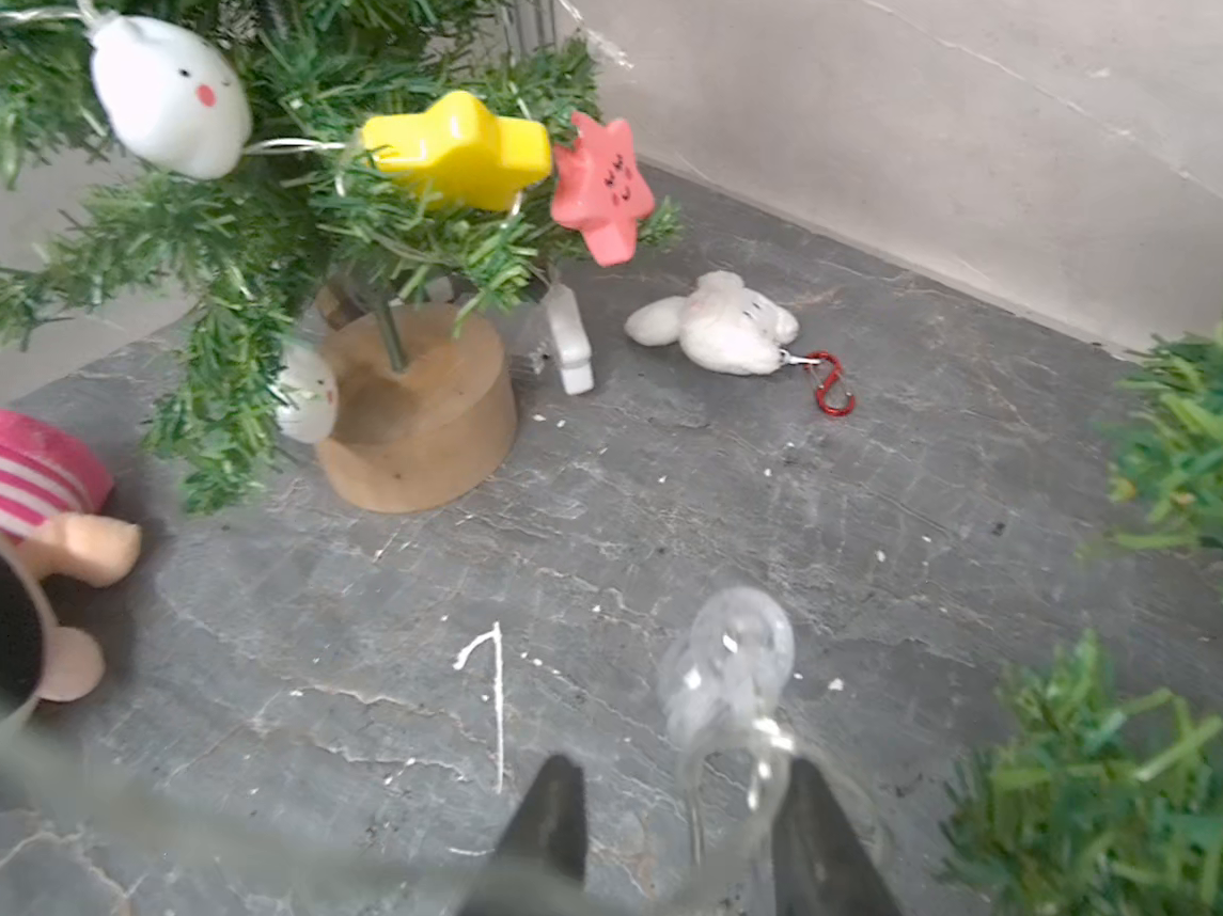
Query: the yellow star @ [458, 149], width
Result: To grasp the yellow star @ [458, 149], the gripper must open about 3.0 cm.
